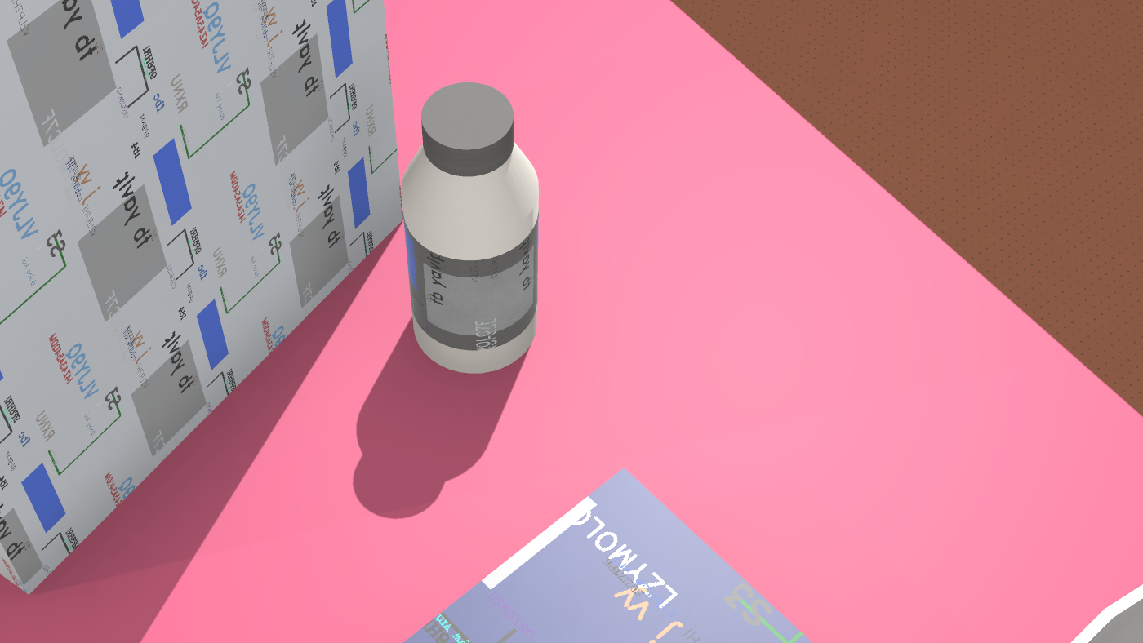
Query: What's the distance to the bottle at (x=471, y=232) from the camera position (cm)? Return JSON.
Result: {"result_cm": 53.5}
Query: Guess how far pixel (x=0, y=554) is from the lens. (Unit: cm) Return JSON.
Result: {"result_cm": 52.4}
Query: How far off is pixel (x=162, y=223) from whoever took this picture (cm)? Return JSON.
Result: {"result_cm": 50.1}
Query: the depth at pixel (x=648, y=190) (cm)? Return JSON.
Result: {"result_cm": 65.5}
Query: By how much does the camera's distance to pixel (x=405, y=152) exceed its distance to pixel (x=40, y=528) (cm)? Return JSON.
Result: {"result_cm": 13.8}
